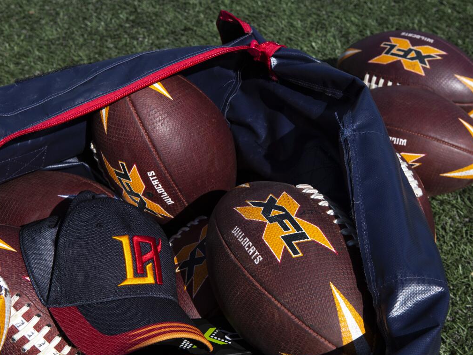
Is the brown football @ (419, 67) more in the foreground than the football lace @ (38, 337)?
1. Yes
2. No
2.
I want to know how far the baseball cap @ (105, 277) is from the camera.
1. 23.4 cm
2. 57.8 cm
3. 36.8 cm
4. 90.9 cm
4.
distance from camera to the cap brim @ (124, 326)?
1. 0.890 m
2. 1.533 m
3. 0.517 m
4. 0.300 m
1.
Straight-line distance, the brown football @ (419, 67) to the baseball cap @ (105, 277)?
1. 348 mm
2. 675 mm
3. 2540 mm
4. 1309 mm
2.
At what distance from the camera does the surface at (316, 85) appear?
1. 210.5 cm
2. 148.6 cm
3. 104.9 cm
3.
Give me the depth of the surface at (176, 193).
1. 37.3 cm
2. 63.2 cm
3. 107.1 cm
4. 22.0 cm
3.
